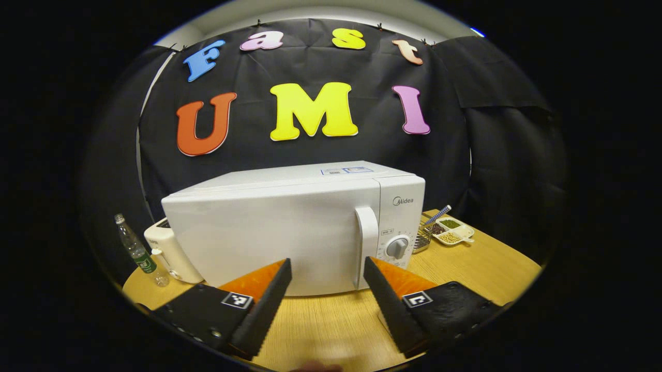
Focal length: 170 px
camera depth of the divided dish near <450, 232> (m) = 0.38
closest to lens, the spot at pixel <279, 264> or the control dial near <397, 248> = spot at pixel <279, 264>
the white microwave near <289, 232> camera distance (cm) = 19
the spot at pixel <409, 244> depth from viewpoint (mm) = 219
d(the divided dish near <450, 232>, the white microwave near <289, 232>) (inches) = 18
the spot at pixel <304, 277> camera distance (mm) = 213
